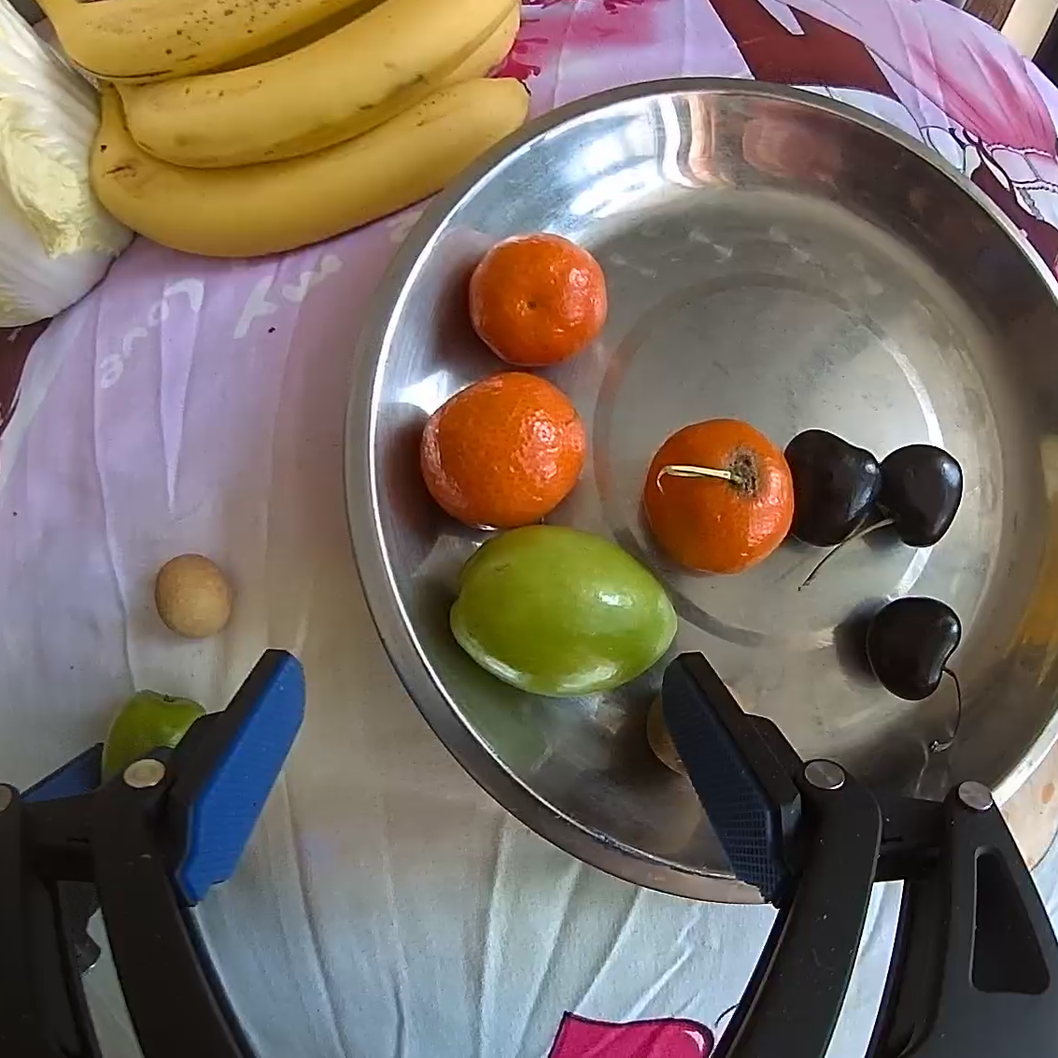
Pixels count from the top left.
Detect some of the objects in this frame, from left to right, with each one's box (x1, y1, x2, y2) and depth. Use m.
yellow banana bunch: [91, 78, 529, 257], 0.175 m
small green fruit: [101, 690, 205, 780], 0.140 m
small brown round fruit: [154, 554, 232, 639], 0.155 m
green oval fruit: [450, 526, 677, 696], 0.121 m
small brown round fruit: [646, 696, 684, 774], 0.127 m
dark cherry: [784, 430, 882, 546], 0.125 m
dark cherry: [865, 597, 962, 700], 0.116 m
dark cherry: [877, 444, 963, 547], 0.120 m

